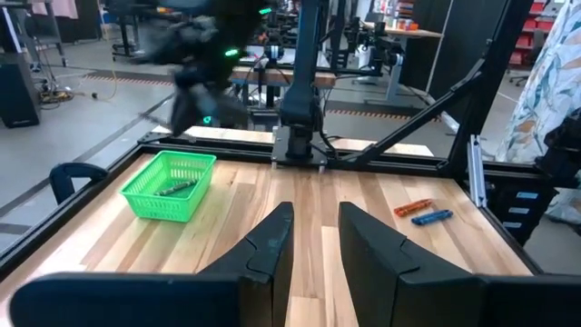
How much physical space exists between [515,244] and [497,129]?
339.7 centimetres

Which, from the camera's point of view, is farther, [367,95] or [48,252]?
[367,95]

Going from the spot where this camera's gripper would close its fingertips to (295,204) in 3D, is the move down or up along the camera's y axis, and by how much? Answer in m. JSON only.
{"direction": "down", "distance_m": 0.054}

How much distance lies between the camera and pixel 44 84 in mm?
3402

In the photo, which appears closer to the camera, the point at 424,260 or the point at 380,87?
the point at 424,260

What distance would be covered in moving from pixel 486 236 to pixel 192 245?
492mm

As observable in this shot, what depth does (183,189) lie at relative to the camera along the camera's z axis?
1.871ft

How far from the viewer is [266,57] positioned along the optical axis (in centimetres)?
163.1

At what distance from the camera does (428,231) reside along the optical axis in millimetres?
509

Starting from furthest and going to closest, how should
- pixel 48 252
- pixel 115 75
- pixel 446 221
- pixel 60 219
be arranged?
pixel 115 75
pixel 446 221
pixel 60 219
pixel 48 252

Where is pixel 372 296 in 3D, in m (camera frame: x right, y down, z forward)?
(0.020, 0.032, 0.072)

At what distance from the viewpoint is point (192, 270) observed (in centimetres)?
40.2

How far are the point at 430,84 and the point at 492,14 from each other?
123.9 centimetres

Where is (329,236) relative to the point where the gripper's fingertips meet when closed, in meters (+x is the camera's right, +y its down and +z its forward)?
(0.051, 0.097, 0.373)

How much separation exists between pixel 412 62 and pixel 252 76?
10.688 ft

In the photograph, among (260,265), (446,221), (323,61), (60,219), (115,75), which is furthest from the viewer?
(115,75)

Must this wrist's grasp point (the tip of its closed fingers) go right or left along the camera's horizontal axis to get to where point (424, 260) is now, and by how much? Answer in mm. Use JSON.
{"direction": "right", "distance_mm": 19}

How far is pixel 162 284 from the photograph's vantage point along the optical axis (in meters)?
0.034

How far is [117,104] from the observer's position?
3.361 meters

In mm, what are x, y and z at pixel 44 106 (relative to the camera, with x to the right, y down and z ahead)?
(-2676, -640, 3143)

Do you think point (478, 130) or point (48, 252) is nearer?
point (48, 252)

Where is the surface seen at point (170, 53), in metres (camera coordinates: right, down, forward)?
(-0.126, -0.116, 0.301)

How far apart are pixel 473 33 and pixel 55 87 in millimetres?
4741

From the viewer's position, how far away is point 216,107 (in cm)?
30.7

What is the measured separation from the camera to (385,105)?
4.084m

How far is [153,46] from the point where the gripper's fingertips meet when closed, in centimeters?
27.4

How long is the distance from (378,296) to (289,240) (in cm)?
2.5
